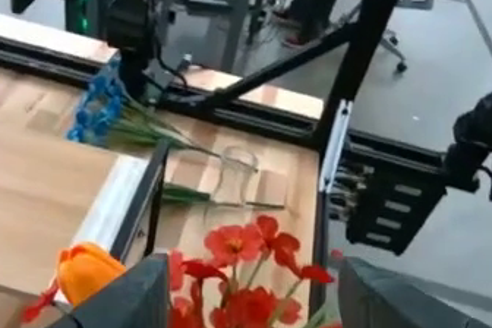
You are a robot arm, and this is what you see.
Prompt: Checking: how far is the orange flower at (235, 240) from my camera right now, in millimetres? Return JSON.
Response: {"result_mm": 276}

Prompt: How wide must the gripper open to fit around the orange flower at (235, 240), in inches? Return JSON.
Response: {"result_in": 1.2}

